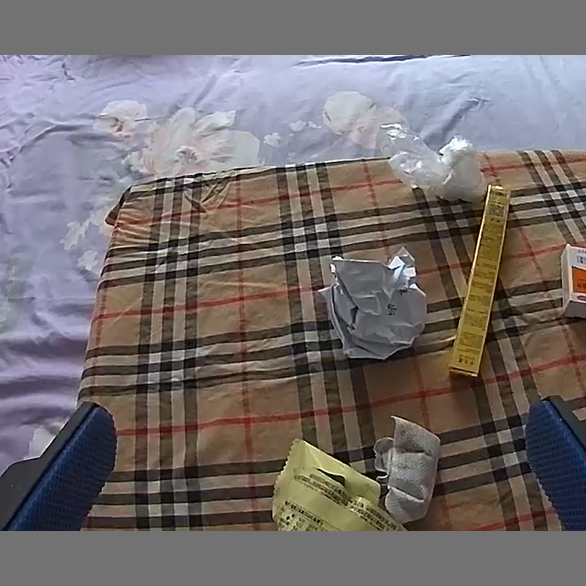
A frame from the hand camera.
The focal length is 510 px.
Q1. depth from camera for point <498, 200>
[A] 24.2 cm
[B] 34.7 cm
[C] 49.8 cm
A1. [B]

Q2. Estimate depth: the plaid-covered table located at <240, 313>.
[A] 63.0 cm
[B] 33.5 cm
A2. [B]

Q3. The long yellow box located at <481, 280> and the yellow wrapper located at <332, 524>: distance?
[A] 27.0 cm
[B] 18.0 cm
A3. [B]

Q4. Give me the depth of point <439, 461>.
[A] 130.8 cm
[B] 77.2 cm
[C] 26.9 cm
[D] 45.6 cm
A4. [C]

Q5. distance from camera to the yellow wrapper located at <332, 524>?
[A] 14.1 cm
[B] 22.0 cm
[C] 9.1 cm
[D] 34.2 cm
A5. [B]

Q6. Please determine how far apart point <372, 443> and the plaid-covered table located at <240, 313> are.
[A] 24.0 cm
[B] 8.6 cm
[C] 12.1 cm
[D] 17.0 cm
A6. [C]

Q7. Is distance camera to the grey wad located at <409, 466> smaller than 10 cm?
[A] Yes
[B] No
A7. [B]

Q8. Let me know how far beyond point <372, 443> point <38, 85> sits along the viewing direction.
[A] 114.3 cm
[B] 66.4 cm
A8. [B]

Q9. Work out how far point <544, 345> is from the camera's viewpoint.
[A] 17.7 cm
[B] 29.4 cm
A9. [B]

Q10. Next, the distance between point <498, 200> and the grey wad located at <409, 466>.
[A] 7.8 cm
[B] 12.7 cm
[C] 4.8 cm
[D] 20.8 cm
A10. [D]

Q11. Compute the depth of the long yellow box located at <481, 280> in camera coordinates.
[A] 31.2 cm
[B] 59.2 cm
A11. [A]

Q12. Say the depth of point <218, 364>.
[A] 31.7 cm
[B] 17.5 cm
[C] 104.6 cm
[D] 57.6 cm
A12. [A]

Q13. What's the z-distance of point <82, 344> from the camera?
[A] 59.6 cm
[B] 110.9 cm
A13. [A]

